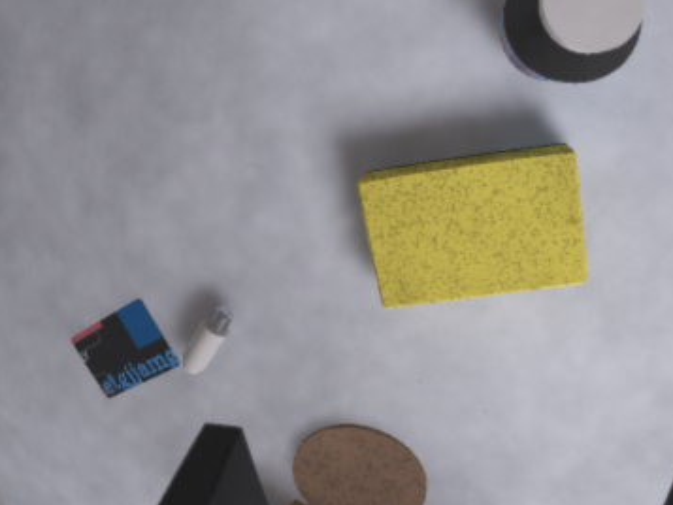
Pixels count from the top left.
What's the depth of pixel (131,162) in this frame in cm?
34.5 centimeters.
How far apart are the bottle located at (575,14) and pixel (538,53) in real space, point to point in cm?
3.3 centimeters.
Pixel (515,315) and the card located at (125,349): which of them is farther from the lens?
The card located at (125,349).
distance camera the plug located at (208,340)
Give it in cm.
34.8 centimeters.
